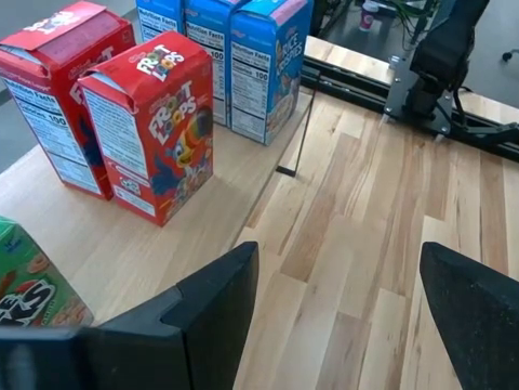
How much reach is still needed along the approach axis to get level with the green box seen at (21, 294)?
Roughly 36mm.
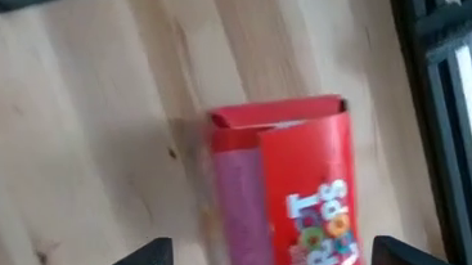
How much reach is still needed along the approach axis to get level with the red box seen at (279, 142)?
Roughly 12mm.
